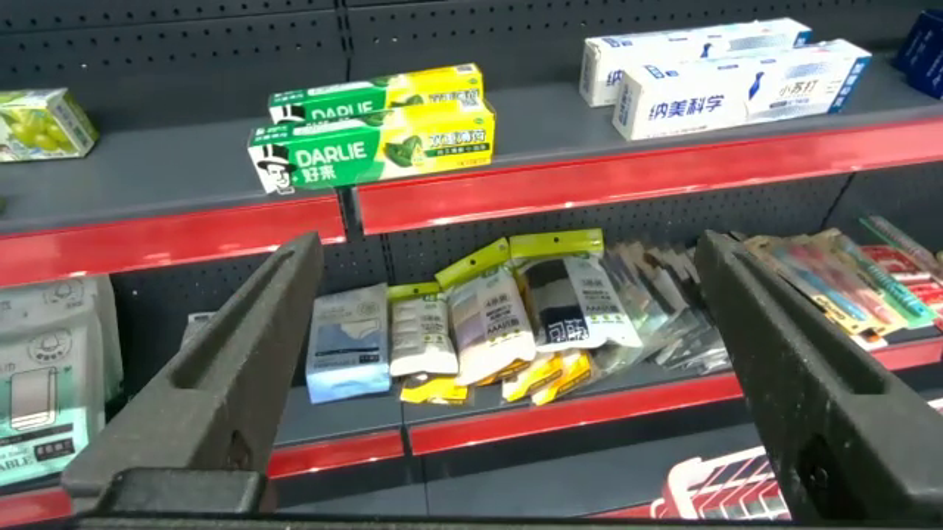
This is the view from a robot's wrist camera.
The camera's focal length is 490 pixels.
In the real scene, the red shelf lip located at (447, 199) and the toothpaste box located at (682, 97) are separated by 21.5 cm, point to point.
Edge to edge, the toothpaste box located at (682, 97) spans 5.8 cm.
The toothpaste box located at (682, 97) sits 40.5 cm from the camera.
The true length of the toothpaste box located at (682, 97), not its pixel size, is 22.5 cm.
